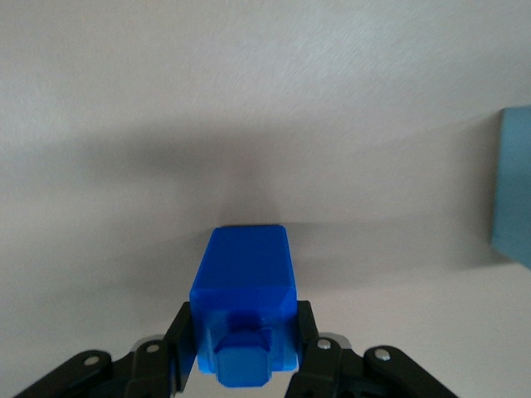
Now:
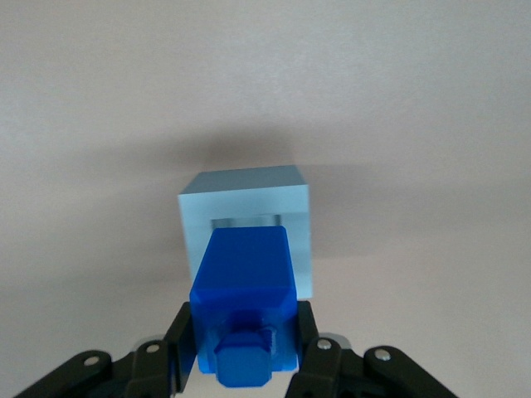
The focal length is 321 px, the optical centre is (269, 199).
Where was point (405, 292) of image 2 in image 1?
out of view
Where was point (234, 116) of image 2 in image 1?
out of view
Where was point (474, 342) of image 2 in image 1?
out of view
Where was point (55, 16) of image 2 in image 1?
out of view
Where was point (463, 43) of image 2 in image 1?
out of view
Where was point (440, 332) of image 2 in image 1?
out of view
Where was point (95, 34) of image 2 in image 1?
out of view
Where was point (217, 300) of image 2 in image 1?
moved
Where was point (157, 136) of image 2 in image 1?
[448, 53]
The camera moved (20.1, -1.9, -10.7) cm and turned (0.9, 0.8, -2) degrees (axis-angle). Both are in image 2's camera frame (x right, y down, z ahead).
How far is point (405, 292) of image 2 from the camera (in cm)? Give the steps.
Match in image 1: out of view, so can't triangulate
Estimated depth: about 34.1 cm
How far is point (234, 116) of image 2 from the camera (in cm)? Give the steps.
Match in image 1: out of view, so can't triangulate
Estimated depth: about 28.4 cm
